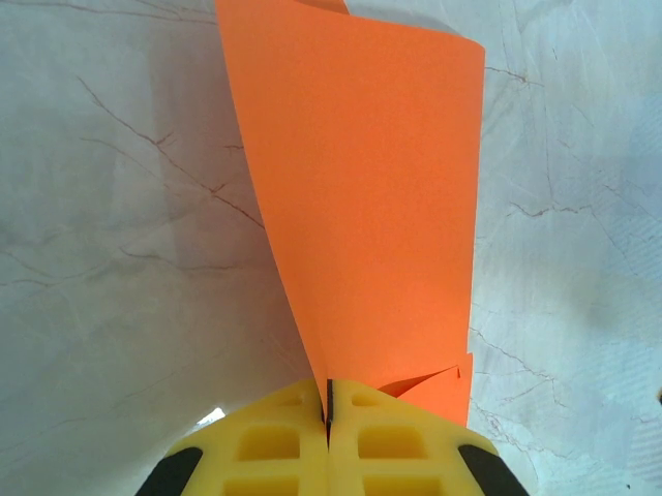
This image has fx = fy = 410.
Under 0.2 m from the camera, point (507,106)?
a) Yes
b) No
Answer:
a) Yes
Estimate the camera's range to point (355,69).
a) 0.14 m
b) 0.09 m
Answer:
b) 0.09 m
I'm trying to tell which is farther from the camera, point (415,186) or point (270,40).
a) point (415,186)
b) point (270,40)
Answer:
a) point (415,186)
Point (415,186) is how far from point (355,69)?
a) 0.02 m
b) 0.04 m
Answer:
b) 0.04 m
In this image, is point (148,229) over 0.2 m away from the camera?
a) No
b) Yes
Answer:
a) No
